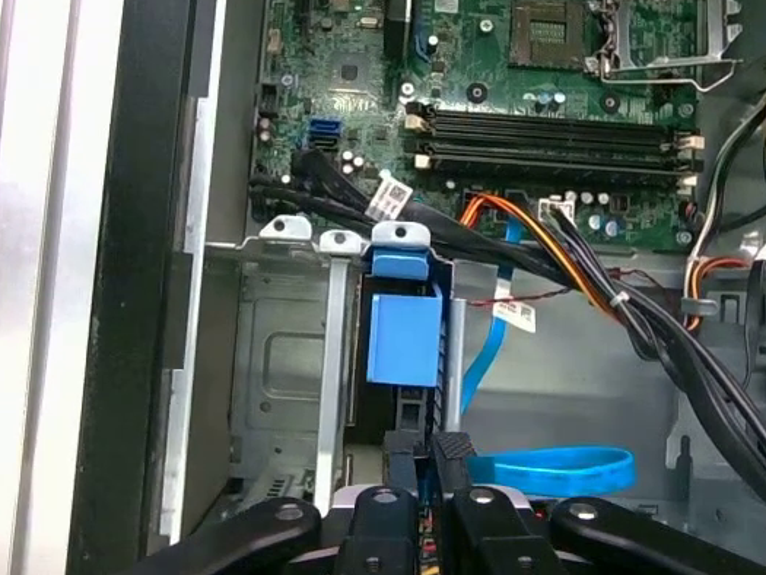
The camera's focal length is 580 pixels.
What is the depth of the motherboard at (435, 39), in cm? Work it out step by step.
Physical span ≈ 23.3 cm
Opposite edges: (266, 22), (691, 67)
Apparent span = √((691 - 266)² + (67 - 22)²) = 427 px
Depth = focal length × physical span / apparent span = 580 × 23.3 / 427 = 31.6 cm
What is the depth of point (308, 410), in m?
0.319
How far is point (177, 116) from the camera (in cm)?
15.8
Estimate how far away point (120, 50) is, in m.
0.158
